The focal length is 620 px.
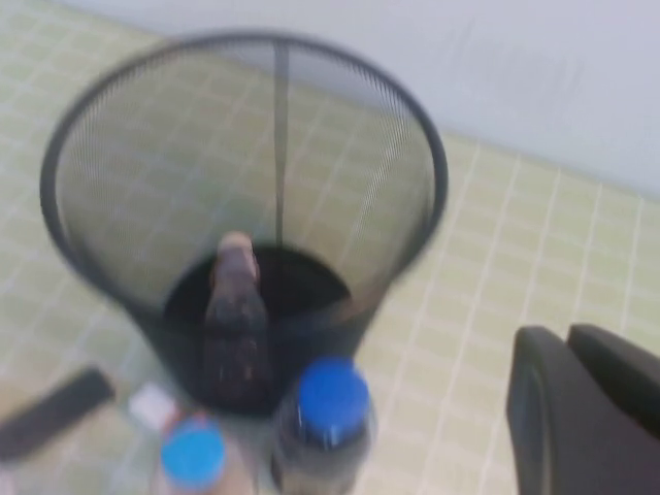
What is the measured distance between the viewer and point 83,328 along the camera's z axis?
1.962 feet

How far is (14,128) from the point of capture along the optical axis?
723mm

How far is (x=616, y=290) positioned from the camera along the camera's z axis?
62.9 centimetres

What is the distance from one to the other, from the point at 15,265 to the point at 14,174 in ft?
0.388

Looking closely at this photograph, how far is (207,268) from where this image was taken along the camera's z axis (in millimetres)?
639

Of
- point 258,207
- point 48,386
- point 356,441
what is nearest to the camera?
point 356,441

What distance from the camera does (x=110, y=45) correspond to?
2.649 ft

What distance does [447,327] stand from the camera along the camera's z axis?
1.977 feet

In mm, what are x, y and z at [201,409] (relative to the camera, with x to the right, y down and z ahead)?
(-112, 132, 557)

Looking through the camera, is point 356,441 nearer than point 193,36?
Yes

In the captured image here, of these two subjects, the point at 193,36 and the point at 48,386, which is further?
the point at 193,36

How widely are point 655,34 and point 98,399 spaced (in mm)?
611

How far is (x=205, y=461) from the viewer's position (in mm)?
383

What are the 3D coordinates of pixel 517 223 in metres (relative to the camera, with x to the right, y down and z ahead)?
(0.200, -0.040, 0.665)

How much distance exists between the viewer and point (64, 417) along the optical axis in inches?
21.57

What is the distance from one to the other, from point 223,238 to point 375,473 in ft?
0.931

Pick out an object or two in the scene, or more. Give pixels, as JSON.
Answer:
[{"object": "wastebasket", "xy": [413, 155]}]

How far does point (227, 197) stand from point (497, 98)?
325mm
